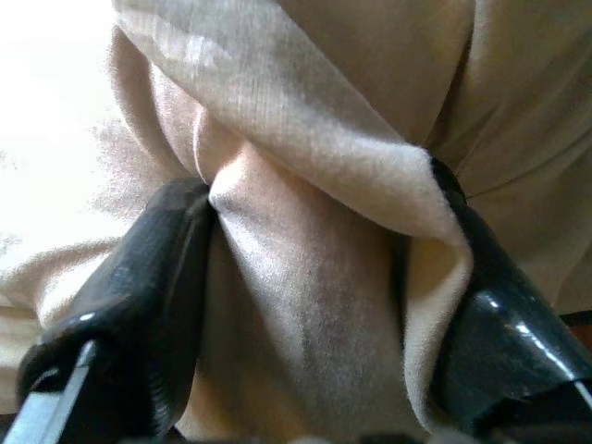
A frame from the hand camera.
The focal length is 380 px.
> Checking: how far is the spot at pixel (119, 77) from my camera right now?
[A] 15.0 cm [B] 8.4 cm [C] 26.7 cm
[B] 8.4 cm
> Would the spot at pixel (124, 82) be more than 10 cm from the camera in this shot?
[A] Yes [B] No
[B] No
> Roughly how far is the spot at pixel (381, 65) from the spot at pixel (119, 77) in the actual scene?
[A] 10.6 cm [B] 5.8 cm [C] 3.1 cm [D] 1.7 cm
[B] 5.8 cm
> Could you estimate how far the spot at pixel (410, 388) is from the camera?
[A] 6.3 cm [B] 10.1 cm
[A] 6.3 cm
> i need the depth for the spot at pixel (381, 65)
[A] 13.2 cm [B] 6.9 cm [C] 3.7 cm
[B] 6.9 cm
